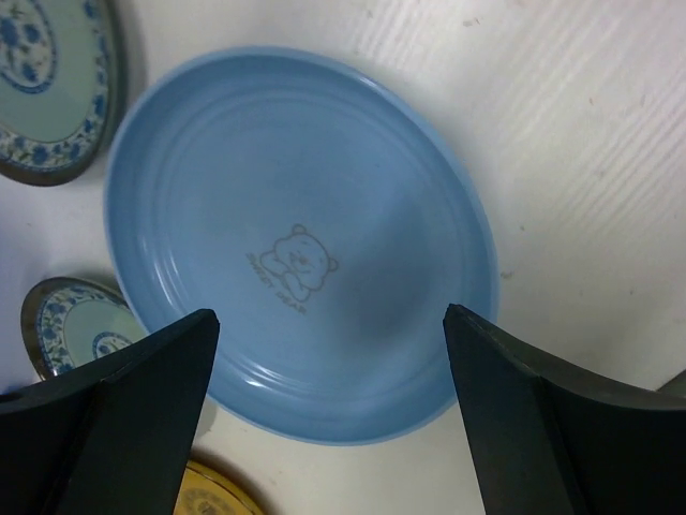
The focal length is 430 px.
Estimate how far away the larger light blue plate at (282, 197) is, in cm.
19.8
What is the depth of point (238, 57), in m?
0.17
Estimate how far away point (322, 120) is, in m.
0.19
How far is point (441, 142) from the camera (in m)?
0.15
